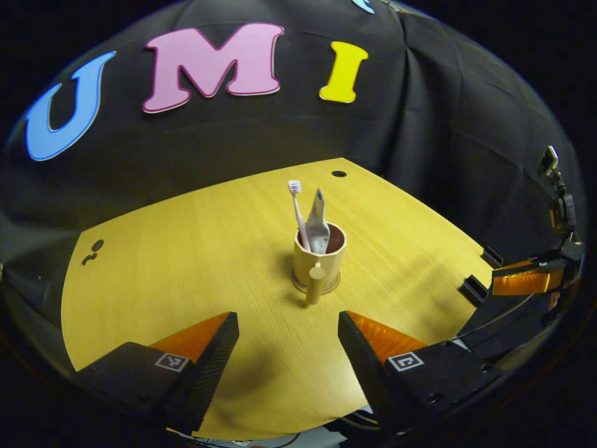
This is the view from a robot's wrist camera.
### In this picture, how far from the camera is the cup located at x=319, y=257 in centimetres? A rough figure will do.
26 cm

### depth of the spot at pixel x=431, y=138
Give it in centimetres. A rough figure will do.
65 cm

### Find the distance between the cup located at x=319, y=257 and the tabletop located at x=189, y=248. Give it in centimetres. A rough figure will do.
29 cm

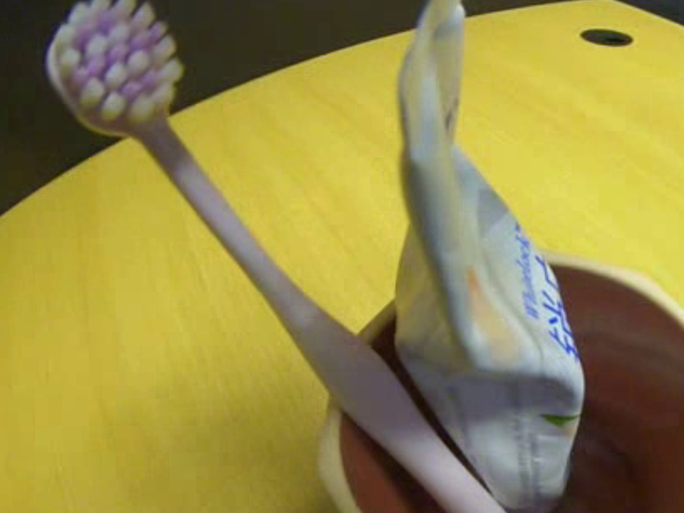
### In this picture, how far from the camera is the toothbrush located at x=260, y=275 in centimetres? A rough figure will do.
9 cm

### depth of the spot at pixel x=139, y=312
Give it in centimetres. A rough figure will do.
31 cm

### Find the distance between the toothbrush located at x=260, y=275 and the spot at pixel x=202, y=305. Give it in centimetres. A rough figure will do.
21 cm

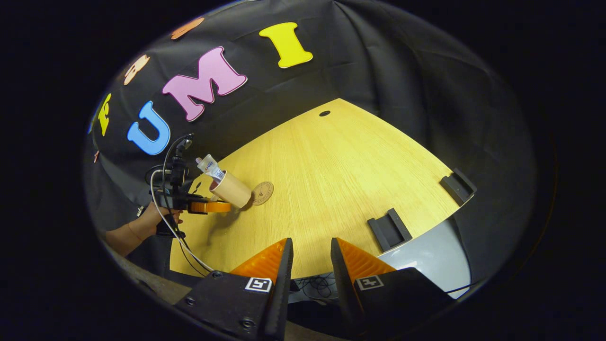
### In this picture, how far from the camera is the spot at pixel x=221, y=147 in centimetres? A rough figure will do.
74 cm

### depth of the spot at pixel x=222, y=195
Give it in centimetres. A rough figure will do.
34 cm

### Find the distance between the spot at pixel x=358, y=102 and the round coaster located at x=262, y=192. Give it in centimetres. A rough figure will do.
67 cm

